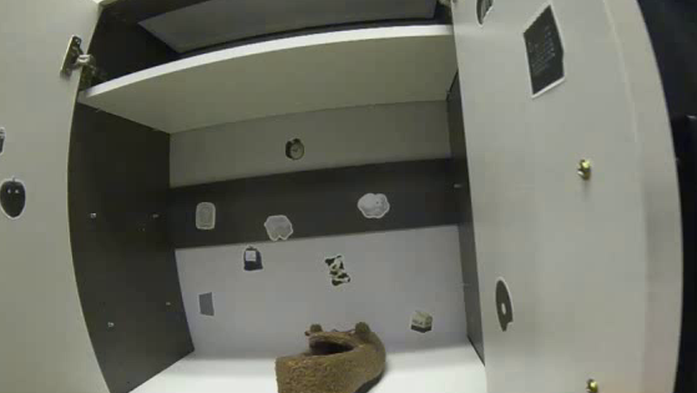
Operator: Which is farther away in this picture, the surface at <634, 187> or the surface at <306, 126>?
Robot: The surface at <306, 126>
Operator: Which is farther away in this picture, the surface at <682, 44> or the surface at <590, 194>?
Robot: The surface at <682, 44>
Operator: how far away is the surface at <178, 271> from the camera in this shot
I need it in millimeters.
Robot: 730 mm
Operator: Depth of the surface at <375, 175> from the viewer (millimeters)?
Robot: 729 mm
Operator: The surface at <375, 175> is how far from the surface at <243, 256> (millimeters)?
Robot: 300 mm
